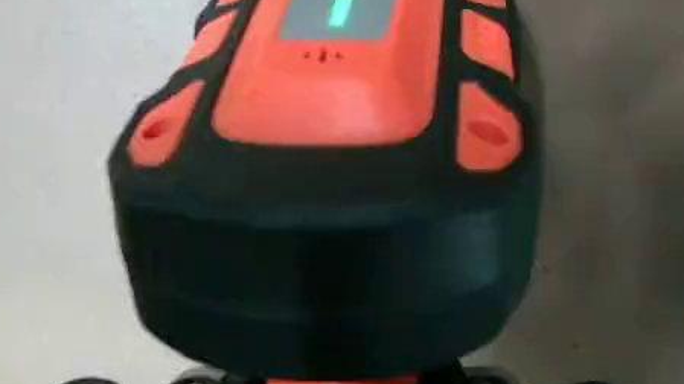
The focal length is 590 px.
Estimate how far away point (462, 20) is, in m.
0.105
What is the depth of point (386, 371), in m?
0.077
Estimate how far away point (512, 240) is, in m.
0.076
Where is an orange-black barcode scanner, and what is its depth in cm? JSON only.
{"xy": [326, 179], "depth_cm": 7.2}
